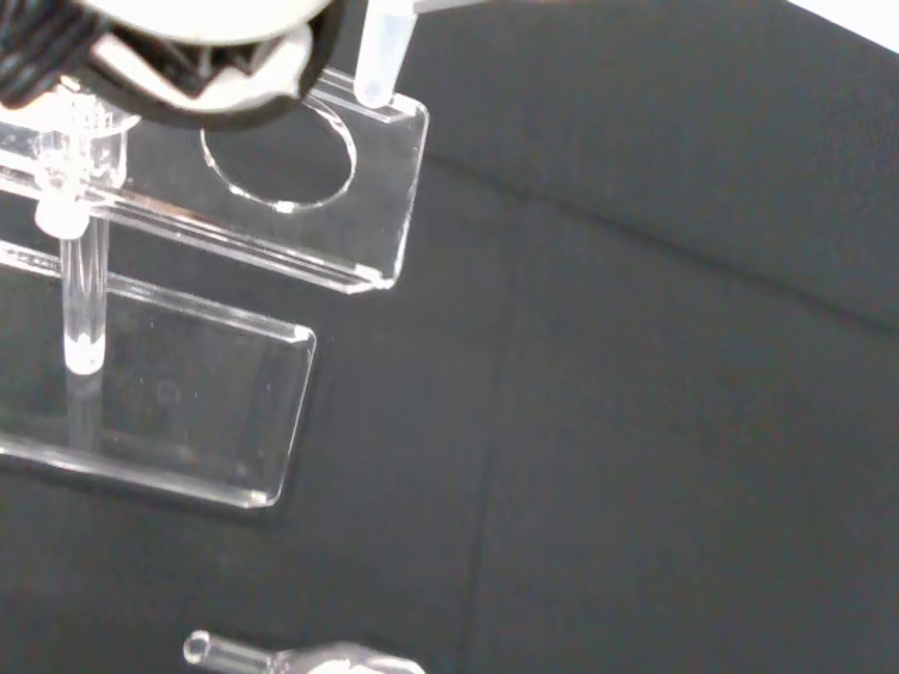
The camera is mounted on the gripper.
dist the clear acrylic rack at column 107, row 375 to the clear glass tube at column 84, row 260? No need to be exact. 97 mm
